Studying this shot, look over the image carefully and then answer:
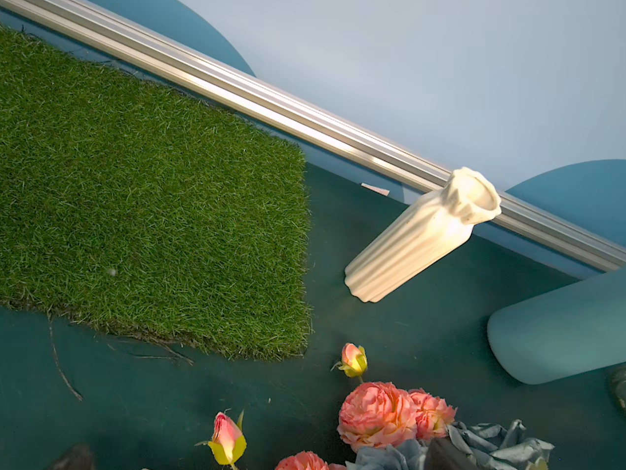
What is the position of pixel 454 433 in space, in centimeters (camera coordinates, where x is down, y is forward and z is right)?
(16.3, 30.4, 12.0)

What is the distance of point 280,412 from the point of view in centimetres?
31.6

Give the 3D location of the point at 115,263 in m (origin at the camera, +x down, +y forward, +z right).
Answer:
(0.026, 0.300, -0.197)

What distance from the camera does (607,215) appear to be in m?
0.563

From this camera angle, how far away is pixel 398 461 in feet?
0.812

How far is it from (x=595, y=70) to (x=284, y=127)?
33.4 cm

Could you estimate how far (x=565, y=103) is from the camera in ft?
1.470

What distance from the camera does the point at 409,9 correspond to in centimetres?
38.2

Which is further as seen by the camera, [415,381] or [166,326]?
[415,381]

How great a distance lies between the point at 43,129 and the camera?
332 millimetres

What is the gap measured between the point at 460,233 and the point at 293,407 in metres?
0.219

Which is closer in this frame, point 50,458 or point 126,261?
point 50,458

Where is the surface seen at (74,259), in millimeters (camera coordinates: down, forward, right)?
(22, 285, -230)

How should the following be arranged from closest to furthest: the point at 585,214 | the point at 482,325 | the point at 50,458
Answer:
the point at 50,458 → the point at 482,325 → the point at 585,214

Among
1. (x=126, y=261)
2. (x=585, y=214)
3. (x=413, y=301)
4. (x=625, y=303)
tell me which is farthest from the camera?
(x=585, y=214)

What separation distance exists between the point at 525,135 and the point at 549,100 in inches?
1.72

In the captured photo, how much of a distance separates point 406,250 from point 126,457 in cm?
30.4

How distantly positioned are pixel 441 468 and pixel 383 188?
18.21 inches

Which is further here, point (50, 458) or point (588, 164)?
point (588, 164)

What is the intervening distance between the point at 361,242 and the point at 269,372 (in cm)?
21.3

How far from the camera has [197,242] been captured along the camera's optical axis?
13.79 inches

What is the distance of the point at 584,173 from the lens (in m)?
0.516

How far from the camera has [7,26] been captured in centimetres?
37.3
